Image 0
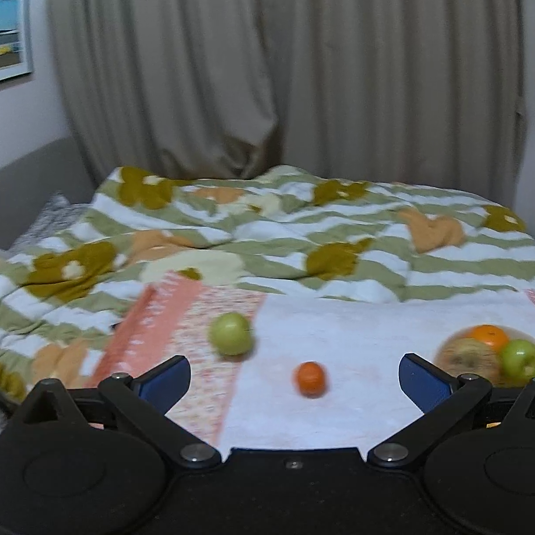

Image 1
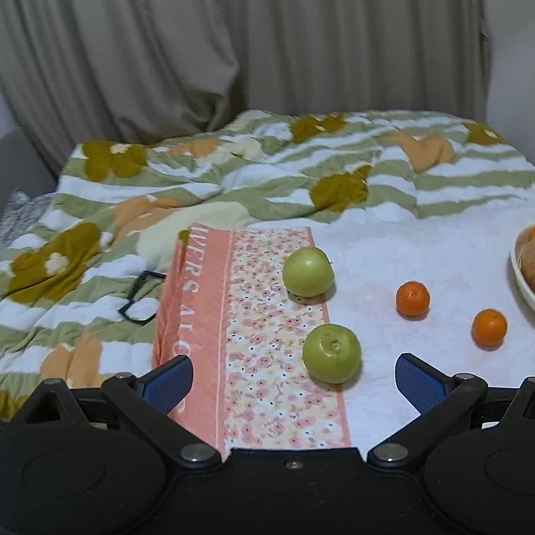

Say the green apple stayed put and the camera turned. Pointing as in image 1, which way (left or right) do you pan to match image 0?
right

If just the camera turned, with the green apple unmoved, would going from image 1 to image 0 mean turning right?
yes

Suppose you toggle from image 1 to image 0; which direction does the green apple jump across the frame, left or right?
left

